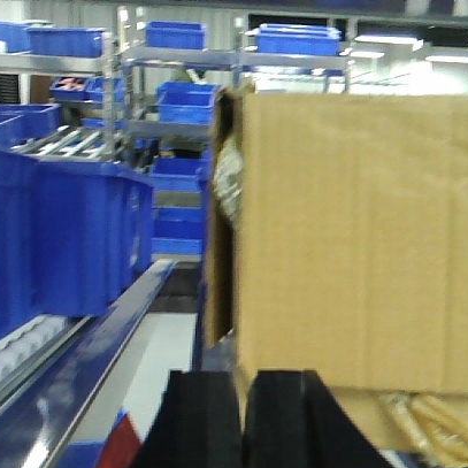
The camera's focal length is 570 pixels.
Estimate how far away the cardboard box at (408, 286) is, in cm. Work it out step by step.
True span ≈ 19.2 cm
Edges: (406, 450), (411, 97)
Span in the image = √((411 - 406)² + (450 - 97)²) = 353 px
Depth = focal length · true span / span in the image = 570 · 19.2 / 353 = 31.0 cm
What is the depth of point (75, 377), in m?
0.349
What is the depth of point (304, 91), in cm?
30.5
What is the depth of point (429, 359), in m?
0.307
